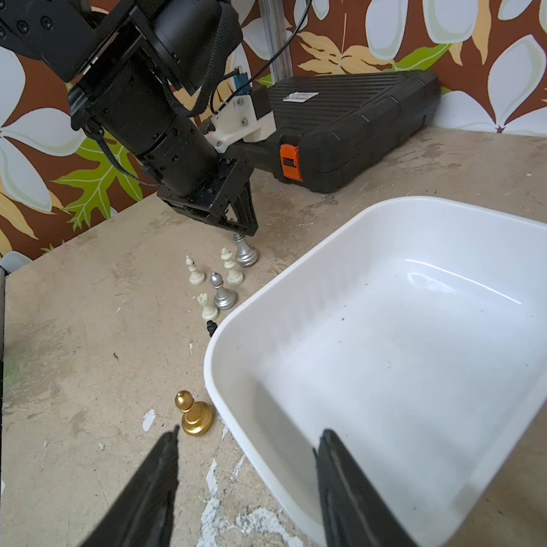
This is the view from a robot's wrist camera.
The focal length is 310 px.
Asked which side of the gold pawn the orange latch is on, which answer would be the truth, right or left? right
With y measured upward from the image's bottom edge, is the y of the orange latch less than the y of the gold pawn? no
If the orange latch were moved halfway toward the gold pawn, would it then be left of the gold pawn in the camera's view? no
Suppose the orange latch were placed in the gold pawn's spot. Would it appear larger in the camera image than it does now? yes
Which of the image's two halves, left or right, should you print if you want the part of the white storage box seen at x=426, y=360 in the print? right
